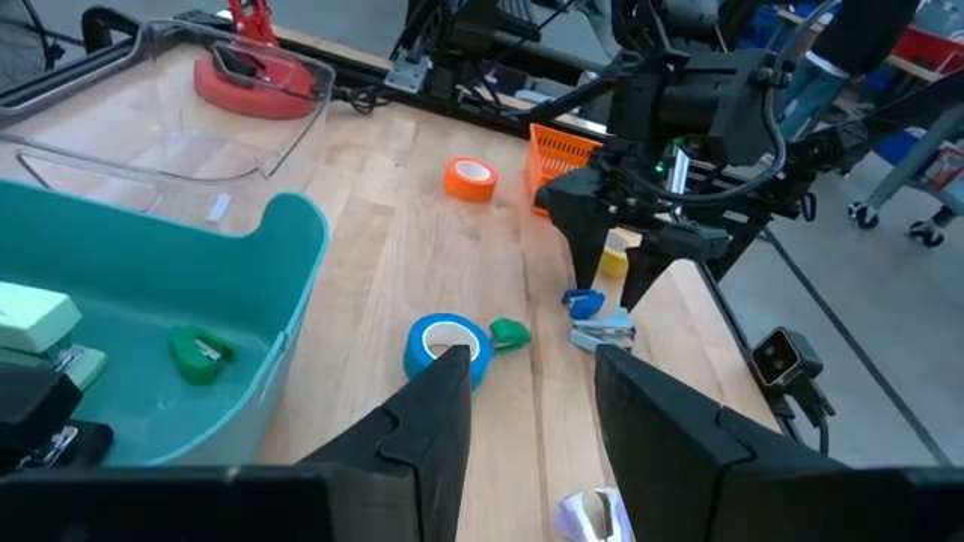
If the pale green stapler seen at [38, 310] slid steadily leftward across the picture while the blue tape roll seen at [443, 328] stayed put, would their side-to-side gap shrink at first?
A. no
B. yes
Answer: A
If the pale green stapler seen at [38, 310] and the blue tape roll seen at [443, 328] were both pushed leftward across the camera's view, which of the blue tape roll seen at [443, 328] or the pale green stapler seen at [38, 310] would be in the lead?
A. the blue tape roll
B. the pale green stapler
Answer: B
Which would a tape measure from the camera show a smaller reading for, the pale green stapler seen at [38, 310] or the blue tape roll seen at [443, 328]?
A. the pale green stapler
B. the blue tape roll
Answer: A
